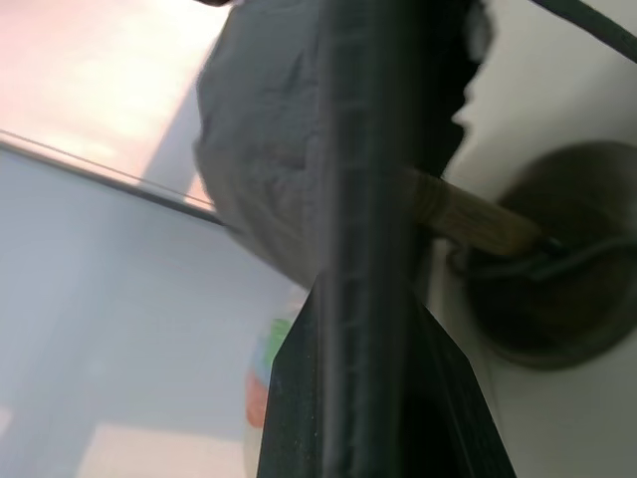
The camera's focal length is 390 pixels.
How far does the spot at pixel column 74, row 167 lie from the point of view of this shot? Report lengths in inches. about 31.2 in
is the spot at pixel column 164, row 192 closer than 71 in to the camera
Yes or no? yes
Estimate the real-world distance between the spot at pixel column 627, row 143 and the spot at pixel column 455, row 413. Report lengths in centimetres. about 25.9 cm
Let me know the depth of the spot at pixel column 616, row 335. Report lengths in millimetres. about 209 mm
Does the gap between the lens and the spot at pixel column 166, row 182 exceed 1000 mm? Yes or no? no
